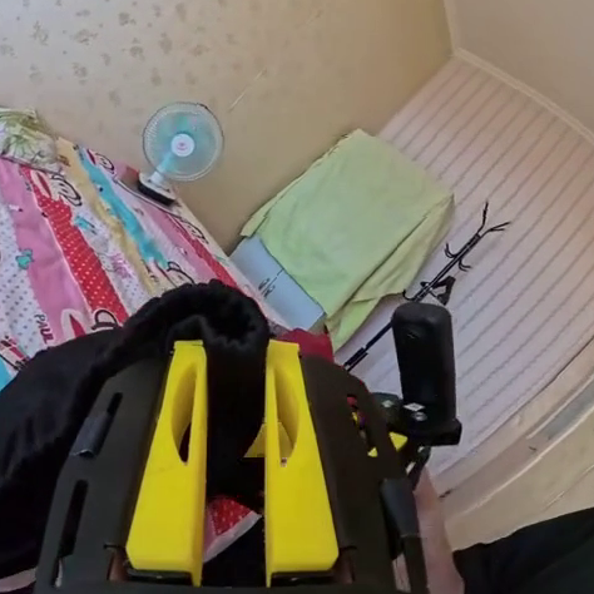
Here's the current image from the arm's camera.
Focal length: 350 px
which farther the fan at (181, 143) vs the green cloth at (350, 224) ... green cloth
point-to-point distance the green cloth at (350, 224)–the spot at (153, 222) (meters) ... 1.53
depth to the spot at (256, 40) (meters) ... 1.80
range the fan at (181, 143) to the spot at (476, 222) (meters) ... 2.22
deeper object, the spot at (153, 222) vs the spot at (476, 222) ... spot at (476, 222)
